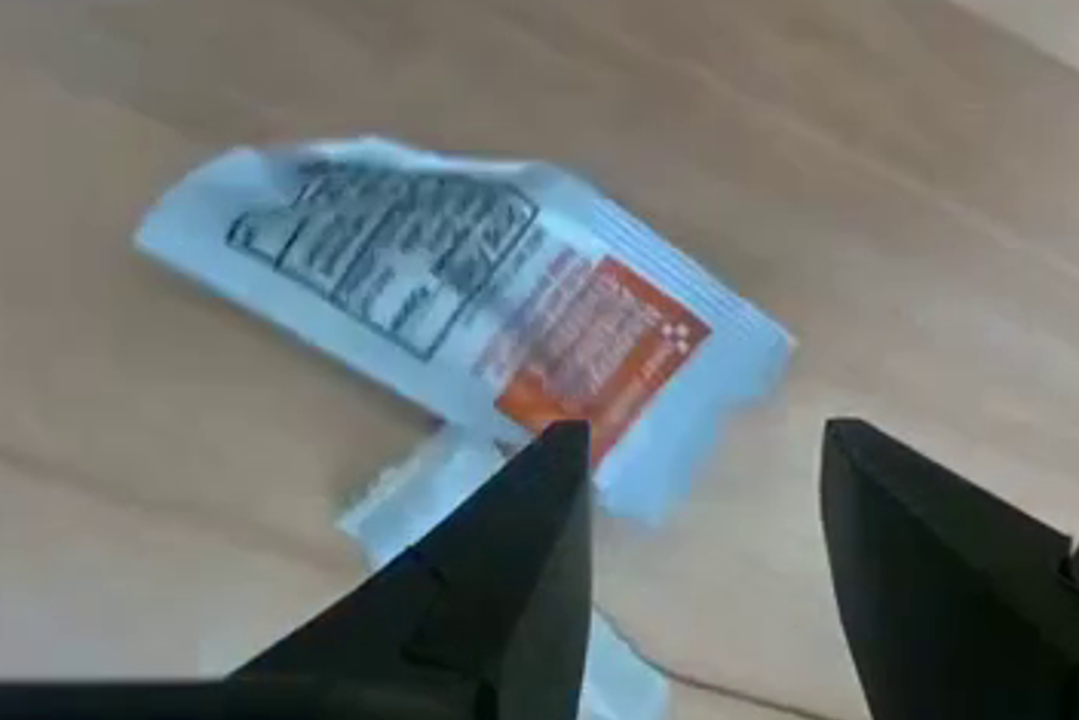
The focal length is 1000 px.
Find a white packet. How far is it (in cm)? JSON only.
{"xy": [452, 268], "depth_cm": 10.8}
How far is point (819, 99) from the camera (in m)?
0.103
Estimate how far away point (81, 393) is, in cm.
11.3
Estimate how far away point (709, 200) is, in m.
0.107
